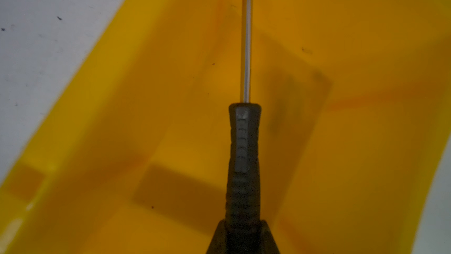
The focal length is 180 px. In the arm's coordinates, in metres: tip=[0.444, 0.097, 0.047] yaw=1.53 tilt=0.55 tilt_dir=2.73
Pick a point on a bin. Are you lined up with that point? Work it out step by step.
Bin: at (385, 27)
Going straight down, the gripper lands at: (241, 228)
Offset right in the image ≈ 0.072 m
Offset up in the image ≈ 0.099 m
Image right, in the arm's axes = (cos(yaw), sin(yaw)) = (cos(1.53), sin(1.53)) = (0.041, 0.999)
Image up, in the arm's axes = (-sin(yaw), cos(yaw)) = (-0.999, 0.041)
Move = offset right · image right + offset up · image up = 0.072 · (0.041, 0.999) + 0.099 · (-0.999, 0.041) = (-0.096, 0.076) m
Goal = tip + move = (0.444, 0.097) + (-0.096, 0.076) = (0.348, 0.173) m
Length of the move = √((-0.096)² + 0.076²) = 0.122 m
Lined up (within 0.02 m)? 0.122 ≥ 0.02, so no
